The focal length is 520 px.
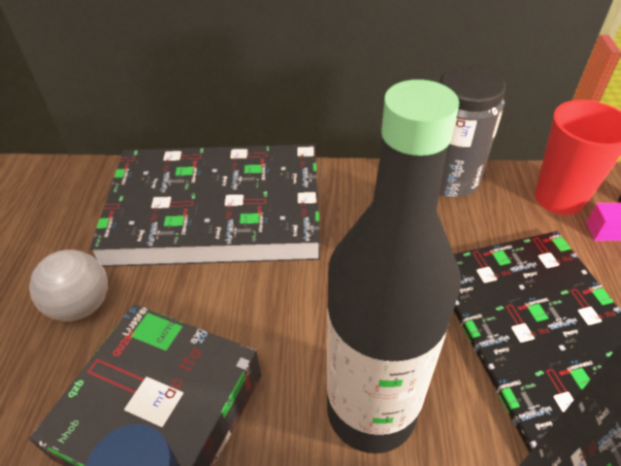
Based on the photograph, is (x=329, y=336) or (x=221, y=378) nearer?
(x=329, y=336)

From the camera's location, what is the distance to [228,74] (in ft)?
2.97

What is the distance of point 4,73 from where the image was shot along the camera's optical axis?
1.55m

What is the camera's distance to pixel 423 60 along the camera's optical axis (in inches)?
34.27

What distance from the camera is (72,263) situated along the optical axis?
465 millimetres

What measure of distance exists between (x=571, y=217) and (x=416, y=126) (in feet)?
1.48

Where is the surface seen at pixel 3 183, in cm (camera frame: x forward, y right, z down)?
(63.6, -37.8, -6.0)

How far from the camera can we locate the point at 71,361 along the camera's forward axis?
47.0cm

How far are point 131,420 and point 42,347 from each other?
155 millimetres

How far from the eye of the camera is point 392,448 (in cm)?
40.7

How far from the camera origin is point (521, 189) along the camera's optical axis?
611 mm

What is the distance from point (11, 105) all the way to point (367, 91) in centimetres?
122.5

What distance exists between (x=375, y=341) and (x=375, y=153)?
0.77 meters

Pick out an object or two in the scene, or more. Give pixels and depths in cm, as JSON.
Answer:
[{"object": "bottle", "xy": [393, 279], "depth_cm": 26.1}, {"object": "cup", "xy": [577, 157], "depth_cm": 51.6}, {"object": "jar", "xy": [471, 127], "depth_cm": 52.5}, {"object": "box", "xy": [154, 390], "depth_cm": 40.1}]

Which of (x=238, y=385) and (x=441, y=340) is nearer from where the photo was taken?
(x=441, y=340)

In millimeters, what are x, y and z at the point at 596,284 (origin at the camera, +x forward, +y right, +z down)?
(504, 279, 51)

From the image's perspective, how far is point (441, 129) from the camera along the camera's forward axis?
20.8 cm

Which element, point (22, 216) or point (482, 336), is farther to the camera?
point (22, 216)
